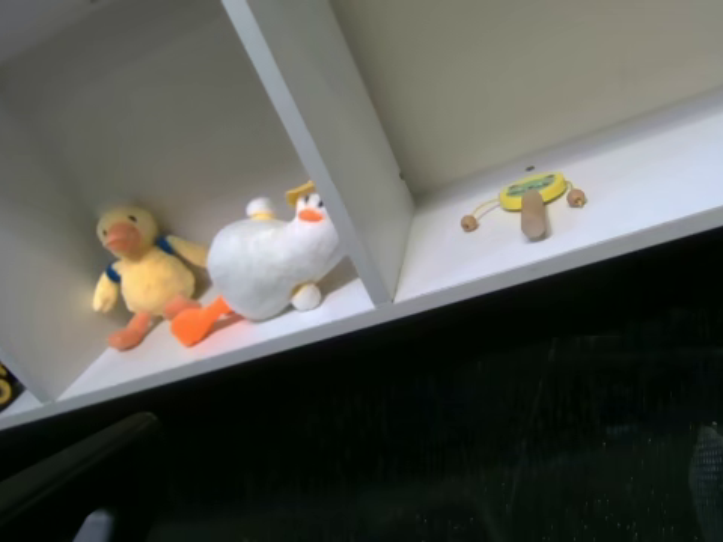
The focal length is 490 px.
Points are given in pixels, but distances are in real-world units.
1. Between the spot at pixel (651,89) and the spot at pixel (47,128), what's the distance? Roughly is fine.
54 centimeters
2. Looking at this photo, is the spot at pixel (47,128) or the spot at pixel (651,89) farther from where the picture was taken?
the spot at pixel (47,128)
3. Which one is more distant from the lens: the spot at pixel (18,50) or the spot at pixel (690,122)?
the spot at pixel (18,50)
